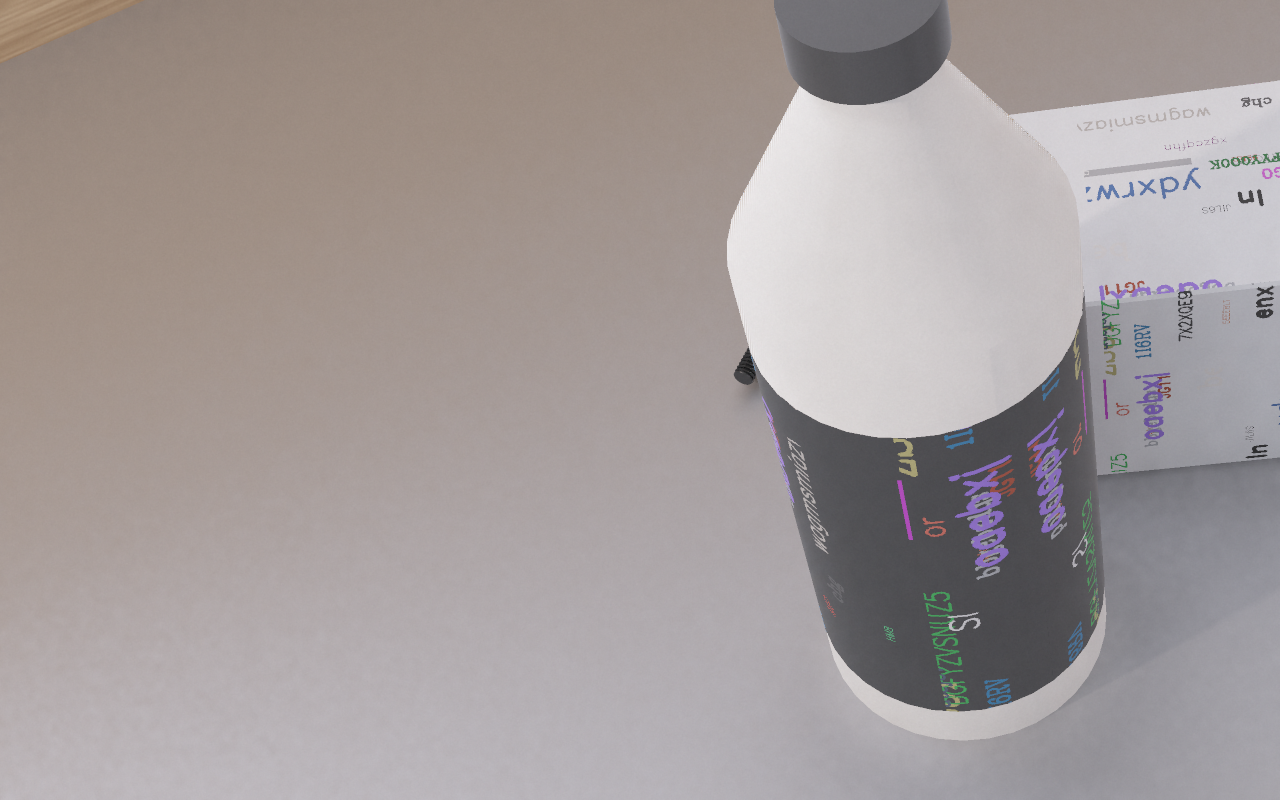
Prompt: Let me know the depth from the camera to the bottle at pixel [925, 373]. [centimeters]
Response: 41.1 centimeters

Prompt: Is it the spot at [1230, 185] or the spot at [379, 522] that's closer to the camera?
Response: the spot at [1230, 185]

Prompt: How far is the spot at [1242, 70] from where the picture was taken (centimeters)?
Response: 63.7 centimeters

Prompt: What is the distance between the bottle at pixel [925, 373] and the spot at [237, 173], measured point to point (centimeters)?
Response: 34.7 centimeters

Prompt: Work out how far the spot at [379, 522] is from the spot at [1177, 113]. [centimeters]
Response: 24.0 centimeters

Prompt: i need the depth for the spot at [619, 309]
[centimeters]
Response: 63.2 centimeters

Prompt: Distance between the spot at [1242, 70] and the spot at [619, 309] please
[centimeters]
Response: 19.5 centimeters

